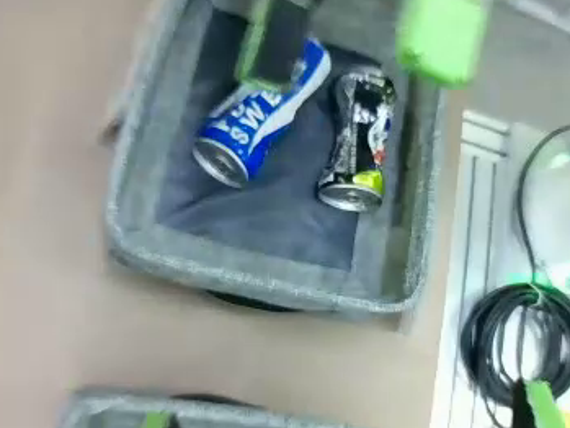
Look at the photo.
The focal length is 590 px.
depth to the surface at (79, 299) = 0.403 m
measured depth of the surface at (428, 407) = 0.415 m
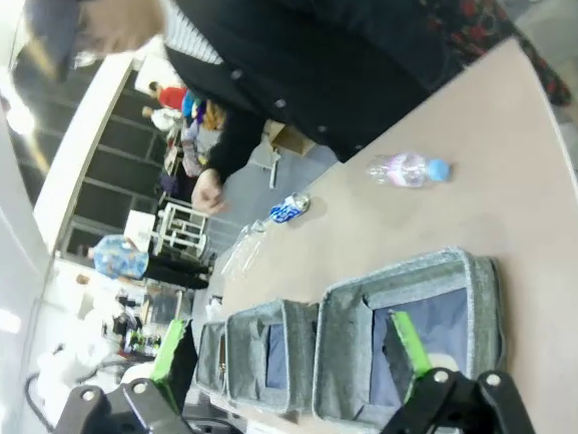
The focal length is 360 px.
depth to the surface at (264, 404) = 0.684 m
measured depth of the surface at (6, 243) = 3.002 m
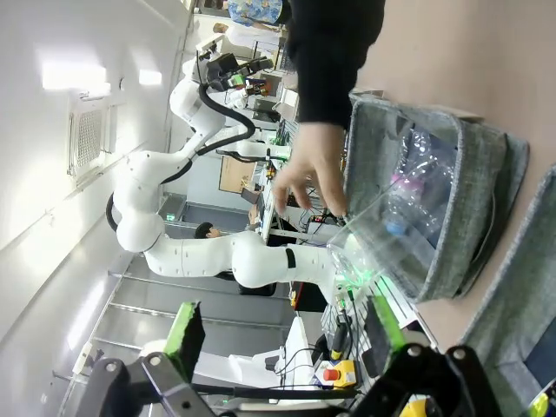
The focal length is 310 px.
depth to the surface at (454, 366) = 0.084 m
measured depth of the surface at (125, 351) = 2.814 m
